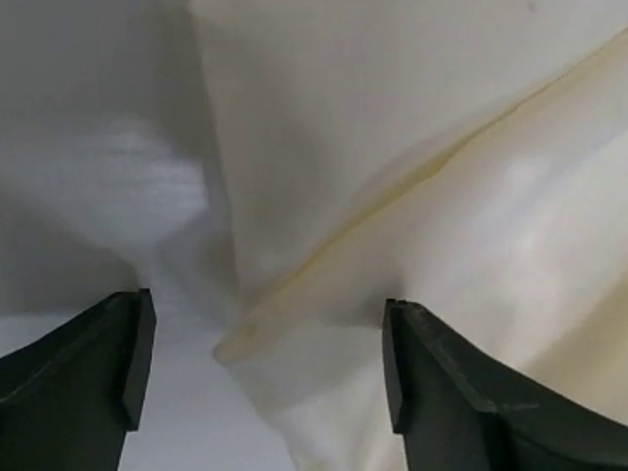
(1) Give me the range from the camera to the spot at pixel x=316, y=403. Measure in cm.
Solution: 16.9 cm
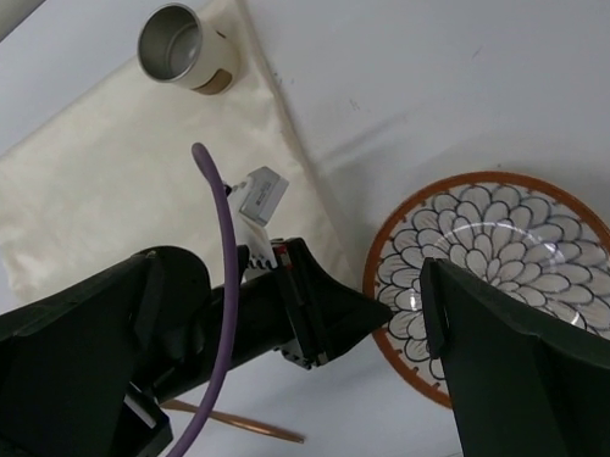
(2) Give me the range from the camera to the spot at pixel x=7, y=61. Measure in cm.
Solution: 66.9 cm
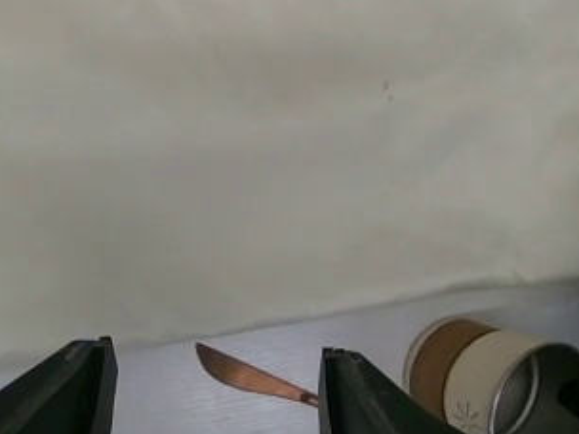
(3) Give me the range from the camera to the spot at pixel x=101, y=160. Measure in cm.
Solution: 35.5 cm
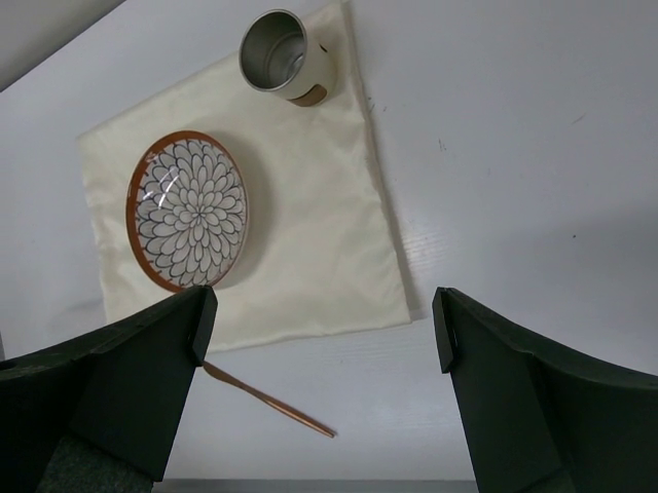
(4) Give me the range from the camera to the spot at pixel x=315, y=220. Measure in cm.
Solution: 46.4 cm
